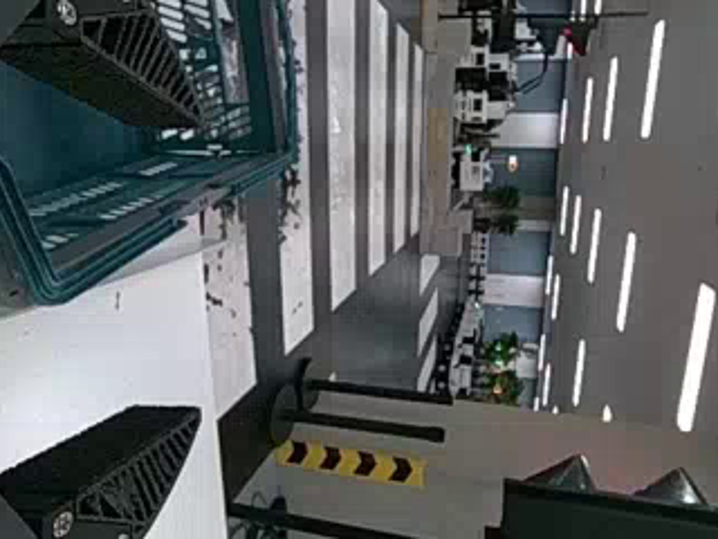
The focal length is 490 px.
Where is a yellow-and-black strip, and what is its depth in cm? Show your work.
Location: (348, 463)
Edges: (276, 451), (423, 474)
Size in the image = √((423 - 276)² + (474 - 451)²) = 149 px
Physical size ≈ 79.5 cm
Distance = focal length · physical size / size in the image = 490 · 79.5 / 149 = 261.4 cm
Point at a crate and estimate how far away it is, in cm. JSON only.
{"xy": [95, 183], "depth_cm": 40.1}
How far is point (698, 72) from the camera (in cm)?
424.1
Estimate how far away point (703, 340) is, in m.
3.718
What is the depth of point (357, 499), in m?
2.572
